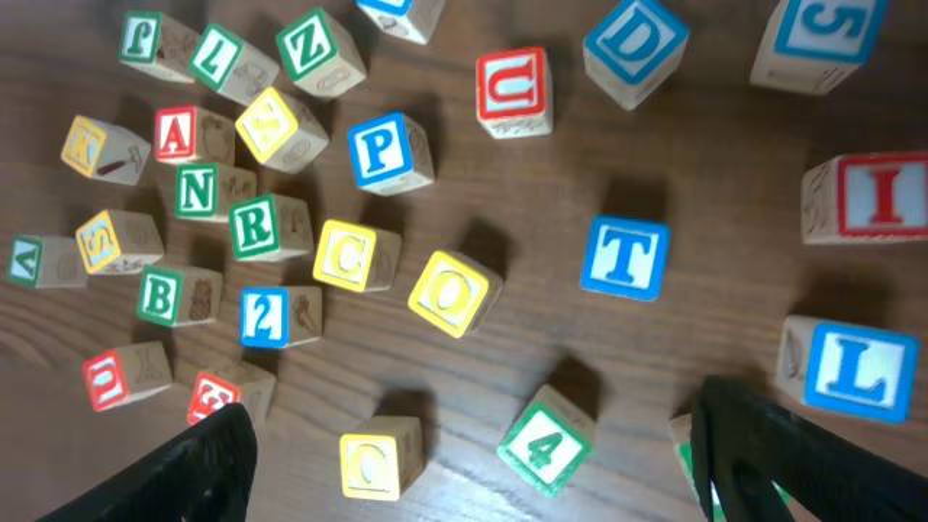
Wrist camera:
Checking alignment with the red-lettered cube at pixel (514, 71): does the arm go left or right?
Pretty sure it's right.

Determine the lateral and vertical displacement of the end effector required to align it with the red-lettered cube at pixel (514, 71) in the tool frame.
Go 23 mm right and 60 mm up.

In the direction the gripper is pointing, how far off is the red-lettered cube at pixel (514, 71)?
148 mm or so.

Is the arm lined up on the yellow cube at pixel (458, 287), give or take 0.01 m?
No.

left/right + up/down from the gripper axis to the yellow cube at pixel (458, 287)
Move the gripper 1 mm left and 27 mm down.

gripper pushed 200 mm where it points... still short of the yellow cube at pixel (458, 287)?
No.

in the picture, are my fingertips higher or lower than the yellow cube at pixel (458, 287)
In the picture, the fingertips appear lower than the yellow cube at pixel (458, 287).

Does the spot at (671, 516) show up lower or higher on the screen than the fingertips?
The spot at (671, 516) is lower in the image.

